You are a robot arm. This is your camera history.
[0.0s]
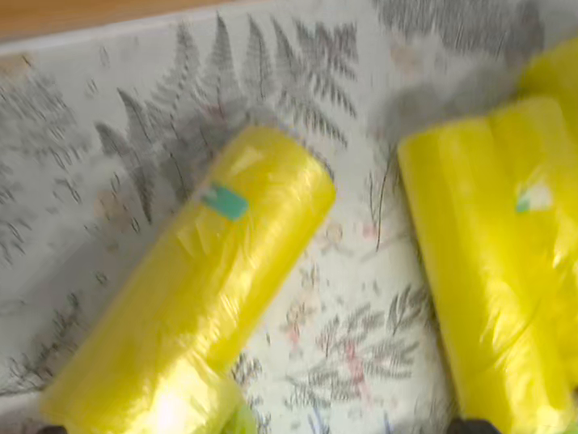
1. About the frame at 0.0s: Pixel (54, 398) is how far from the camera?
0.190 m
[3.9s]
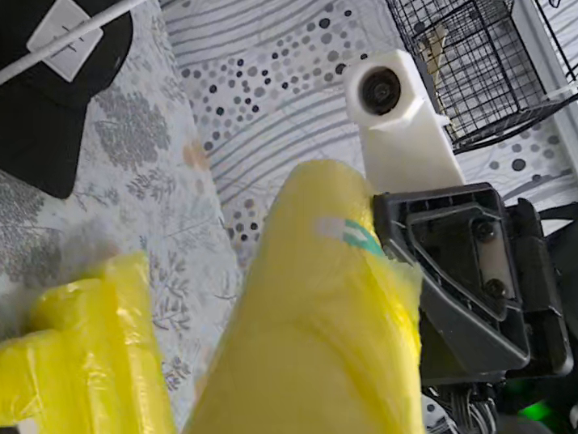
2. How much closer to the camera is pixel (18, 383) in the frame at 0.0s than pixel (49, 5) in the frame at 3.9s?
0.165 m
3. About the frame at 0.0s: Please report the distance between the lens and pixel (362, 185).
0.291 m
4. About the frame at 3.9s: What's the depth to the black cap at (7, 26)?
0.367 m
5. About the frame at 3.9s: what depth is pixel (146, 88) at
0.640 m
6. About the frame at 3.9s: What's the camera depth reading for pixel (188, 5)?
0.801 m
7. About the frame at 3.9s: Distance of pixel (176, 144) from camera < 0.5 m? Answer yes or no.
no
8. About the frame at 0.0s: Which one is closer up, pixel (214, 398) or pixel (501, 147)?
pixel (214, 398)
